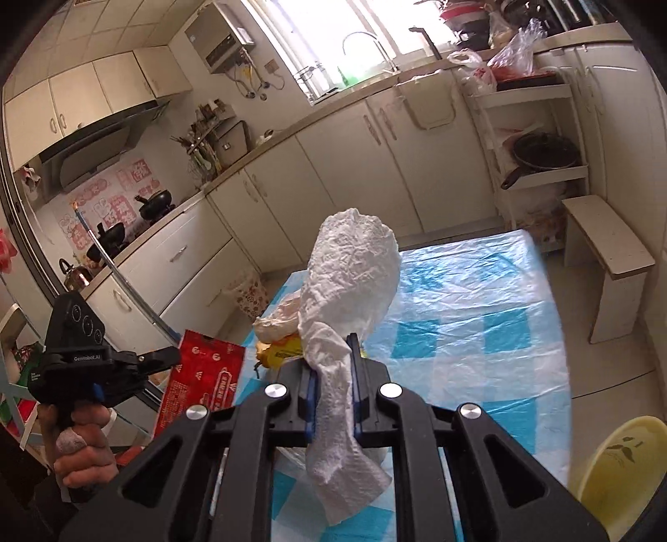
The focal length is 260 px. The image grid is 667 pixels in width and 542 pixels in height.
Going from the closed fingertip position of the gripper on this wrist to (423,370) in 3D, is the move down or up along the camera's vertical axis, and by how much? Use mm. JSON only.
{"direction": "down", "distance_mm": 62}

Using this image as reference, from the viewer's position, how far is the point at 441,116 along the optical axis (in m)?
0.686

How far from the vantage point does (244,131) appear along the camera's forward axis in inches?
60.27

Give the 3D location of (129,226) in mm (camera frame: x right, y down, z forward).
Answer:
(-1436, -370, 1340)

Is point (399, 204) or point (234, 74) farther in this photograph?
point (234, 74)

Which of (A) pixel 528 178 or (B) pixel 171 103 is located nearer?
(A) pixel 528 178

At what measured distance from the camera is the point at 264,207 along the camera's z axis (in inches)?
52.82

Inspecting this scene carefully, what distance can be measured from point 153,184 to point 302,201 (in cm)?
131.6

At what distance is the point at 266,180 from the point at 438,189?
83.7 centimetres

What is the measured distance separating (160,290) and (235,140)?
116.6cm

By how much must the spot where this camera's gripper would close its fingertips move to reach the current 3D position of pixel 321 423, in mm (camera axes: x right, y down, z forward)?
(-6, 17, -45)

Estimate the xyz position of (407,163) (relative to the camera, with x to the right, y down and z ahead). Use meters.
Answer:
(0.299, -0.470, 0.942)

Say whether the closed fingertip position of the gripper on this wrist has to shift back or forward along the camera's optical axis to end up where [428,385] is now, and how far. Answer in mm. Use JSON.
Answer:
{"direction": "forward", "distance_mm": 104}

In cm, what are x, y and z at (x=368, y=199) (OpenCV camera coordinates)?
(15.7, -36.0, 112.3)

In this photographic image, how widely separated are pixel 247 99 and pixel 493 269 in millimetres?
1852

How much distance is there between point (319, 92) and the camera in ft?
4.363

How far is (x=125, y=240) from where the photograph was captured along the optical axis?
1.232m

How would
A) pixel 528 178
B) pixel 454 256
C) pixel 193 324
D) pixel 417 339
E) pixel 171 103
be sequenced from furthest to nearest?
pixel 171 103, pixel 193 324, pixel 528 178, pixel 454 256, pixel 417 339

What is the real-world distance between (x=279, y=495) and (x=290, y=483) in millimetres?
21

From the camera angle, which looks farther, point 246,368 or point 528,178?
point 528,178

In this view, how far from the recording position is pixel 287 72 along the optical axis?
1226 millimetres

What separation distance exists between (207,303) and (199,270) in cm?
19.2

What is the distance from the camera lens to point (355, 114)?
87.7cm

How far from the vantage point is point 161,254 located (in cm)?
111.8

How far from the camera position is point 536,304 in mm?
224

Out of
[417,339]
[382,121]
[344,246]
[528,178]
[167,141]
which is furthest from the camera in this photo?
[167,141]

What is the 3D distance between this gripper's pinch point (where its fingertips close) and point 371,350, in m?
0.194
